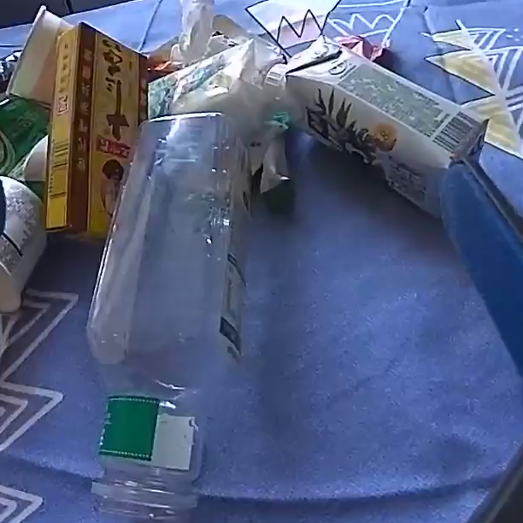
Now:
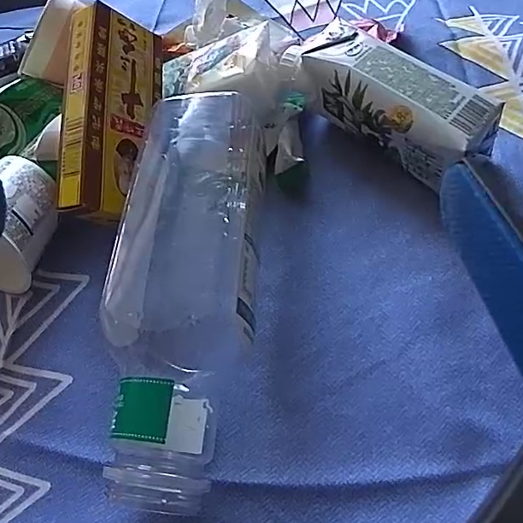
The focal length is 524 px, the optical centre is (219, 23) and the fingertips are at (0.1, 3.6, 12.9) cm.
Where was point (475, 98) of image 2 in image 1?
[459, 115]
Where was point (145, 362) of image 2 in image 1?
[133, 380]
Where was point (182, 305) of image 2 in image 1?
[169, 323]
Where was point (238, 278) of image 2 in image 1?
[223, 298]
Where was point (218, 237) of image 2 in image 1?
[203, 258]
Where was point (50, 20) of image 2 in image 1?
[37, 41]
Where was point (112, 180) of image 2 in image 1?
[98, 201]
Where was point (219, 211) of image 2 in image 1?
[203, 232]
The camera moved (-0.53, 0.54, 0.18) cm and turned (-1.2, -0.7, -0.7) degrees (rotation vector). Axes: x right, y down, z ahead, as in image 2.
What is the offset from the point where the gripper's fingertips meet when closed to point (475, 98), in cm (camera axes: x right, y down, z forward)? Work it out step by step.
Match in image 1: (459, 115)
Lens distortion: too large to triangulate
Estimated depth: about 24.3 cm
Right of the camera: about 13.1 cm
Down from the camera: about 3.9 cm
From the fingertips = (right, down, depth) - fingertips = (13.1, 3.9, 24.3) - (0.1, 3.6, 12.9) = (13.0, 0.3, 11.4) cm
If I closed now, would that point be between the fingertips? no
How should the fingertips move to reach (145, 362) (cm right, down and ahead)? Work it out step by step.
Match in image 1: (133, 380)
Lens distortion: too large to triangulate
Estimated depth: about 18.5 cm
Right of the camera: about -3.1 cm
Down from the camera: about 14.2 cm
From the fingertips = (right, down, depth) - fingertips = (-3.1, 14.2, 18.5) - (0.1, 3.6, 12.9) = (-3.2, 10.6, 5.6) cm
If I closed now, would that point be between the fingertips? no
